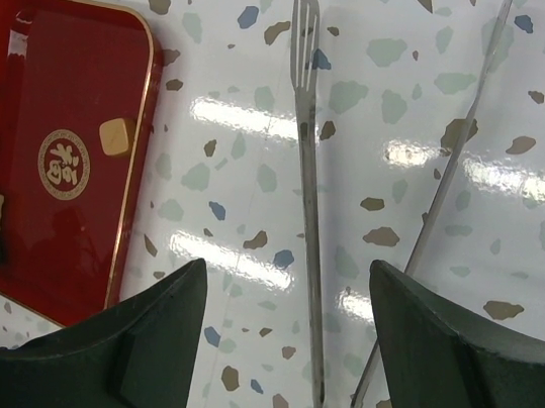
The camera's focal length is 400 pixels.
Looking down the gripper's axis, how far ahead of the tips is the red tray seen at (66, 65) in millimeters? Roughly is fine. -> 205
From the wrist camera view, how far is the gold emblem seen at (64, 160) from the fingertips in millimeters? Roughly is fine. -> 251
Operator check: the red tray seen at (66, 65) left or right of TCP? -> left
